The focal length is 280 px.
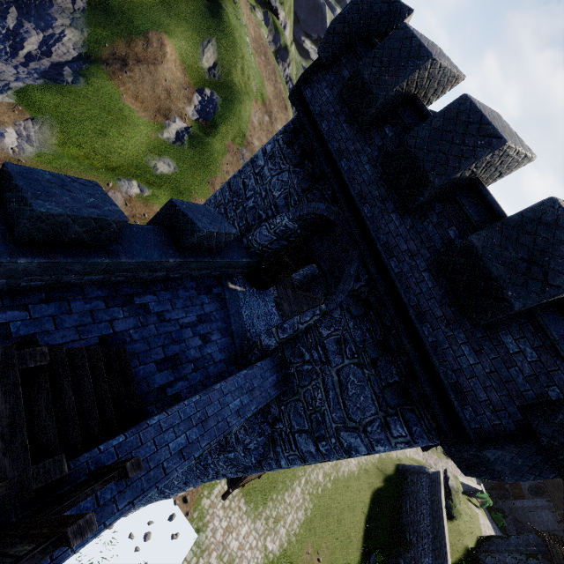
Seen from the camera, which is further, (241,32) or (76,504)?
(241,32)

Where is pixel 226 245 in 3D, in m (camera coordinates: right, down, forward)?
(-1.69, -1.11, 8.54)

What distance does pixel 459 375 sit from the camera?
494cm

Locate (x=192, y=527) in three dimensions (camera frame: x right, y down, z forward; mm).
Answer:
(-4396, 12062, 13859)

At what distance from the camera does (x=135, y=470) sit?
10.8ft

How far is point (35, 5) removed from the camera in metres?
25.0

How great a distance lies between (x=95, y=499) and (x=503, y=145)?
8.10m

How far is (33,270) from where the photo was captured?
15.3 feet

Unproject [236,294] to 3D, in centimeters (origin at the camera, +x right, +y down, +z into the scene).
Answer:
(-152, 43, 944)

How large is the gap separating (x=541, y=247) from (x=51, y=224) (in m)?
7.33

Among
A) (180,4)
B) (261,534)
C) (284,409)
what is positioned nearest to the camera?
(284,409)

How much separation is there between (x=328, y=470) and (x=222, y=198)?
23.2 m

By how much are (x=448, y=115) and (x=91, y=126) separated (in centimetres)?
2631

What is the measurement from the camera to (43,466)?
336 centimetres

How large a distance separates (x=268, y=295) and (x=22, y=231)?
7.60 metres

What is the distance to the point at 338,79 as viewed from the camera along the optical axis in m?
7.69

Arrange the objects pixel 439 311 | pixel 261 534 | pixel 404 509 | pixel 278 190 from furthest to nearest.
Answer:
pixel 404 509, pixel 261 534, pixel 278 190, pixel 439 311

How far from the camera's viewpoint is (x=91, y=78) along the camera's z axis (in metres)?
23.9

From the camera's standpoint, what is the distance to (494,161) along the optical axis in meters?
5.03

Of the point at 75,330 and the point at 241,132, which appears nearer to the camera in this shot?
the point at 75,330

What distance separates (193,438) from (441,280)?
5451 mm

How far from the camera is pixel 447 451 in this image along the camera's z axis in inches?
192

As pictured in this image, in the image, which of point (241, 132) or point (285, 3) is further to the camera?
point (285, 3)
